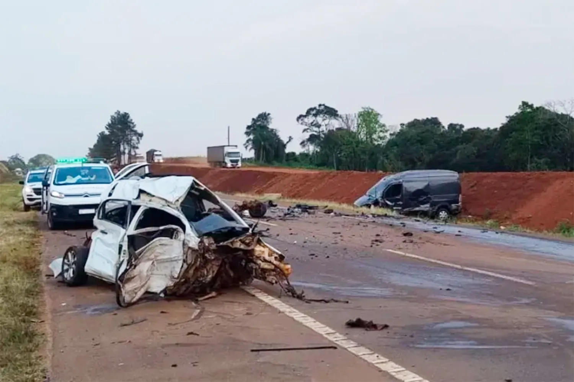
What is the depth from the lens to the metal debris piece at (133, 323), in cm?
839.1
